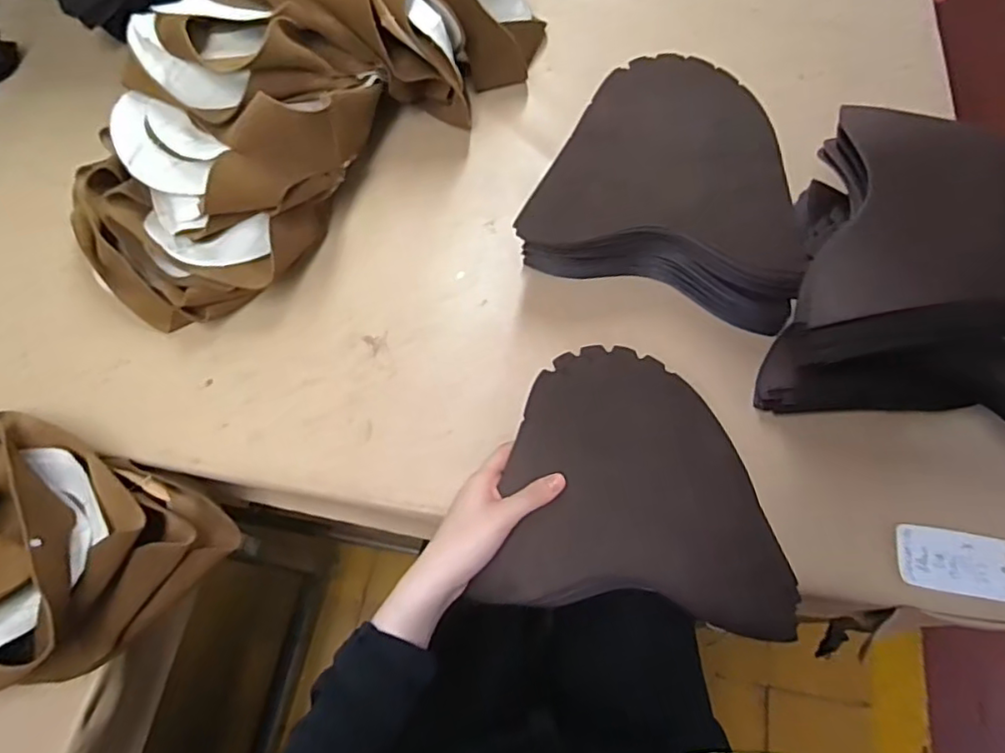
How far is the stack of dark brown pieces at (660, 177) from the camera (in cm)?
59.4
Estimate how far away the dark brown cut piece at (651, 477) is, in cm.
49.9
